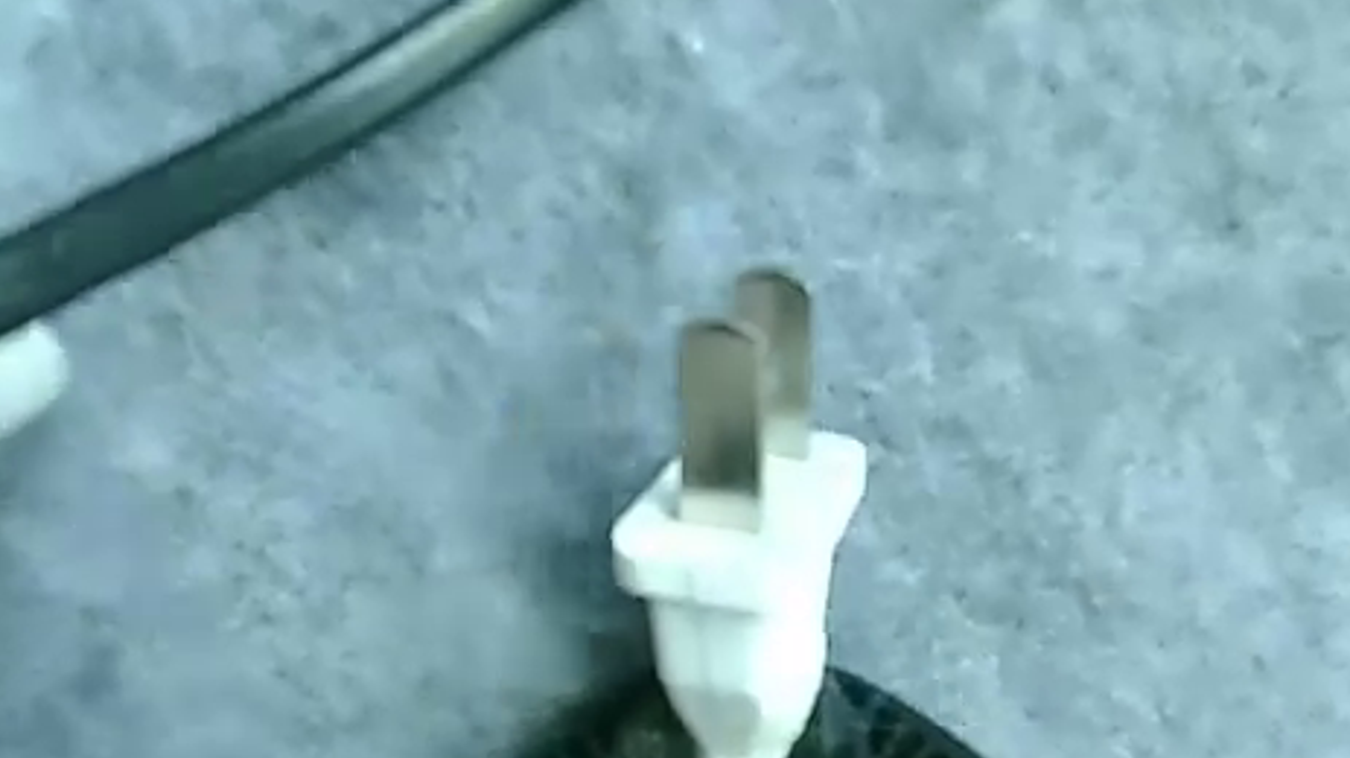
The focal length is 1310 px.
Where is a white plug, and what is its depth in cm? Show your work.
Pixel: (736, 532)
Edge pixels: (617, 559), (825, 602)
Span in the image = √((825 - 617)² + (602 - 559)²) = 212 px
Physical span ≈ 1.6 cm
Distance = focal length · physical span / span in the image = 1310 · 1.6 / 212 = 9.9 cm
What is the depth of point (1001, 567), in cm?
11.3
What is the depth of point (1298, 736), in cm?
12.3
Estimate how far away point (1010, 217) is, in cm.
10.2
